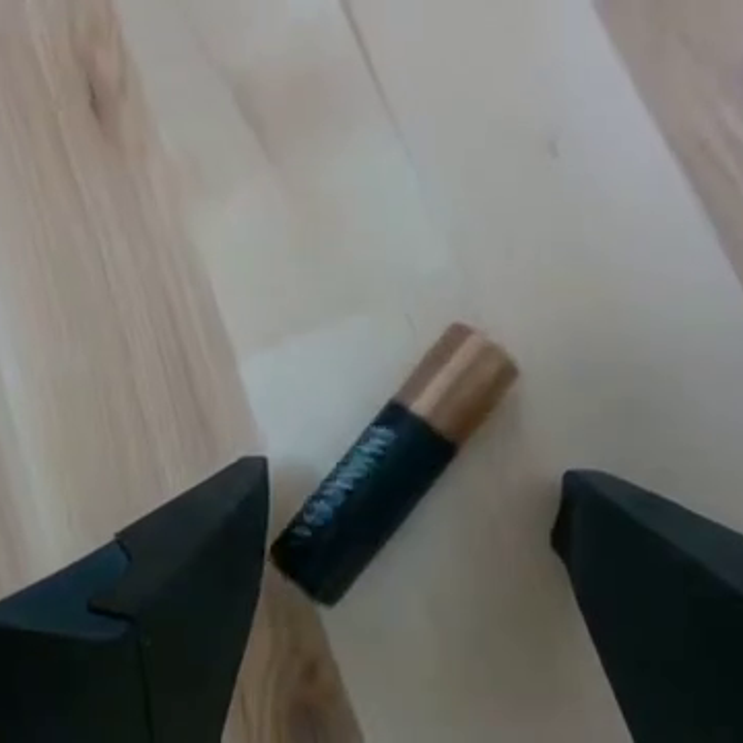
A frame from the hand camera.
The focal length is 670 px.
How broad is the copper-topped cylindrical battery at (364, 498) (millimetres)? Roughly 13 millimetres
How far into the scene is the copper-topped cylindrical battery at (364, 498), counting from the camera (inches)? Roughly 3.9 inches
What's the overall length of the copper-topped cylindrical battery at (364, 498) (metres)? Roughly 0.047 metres
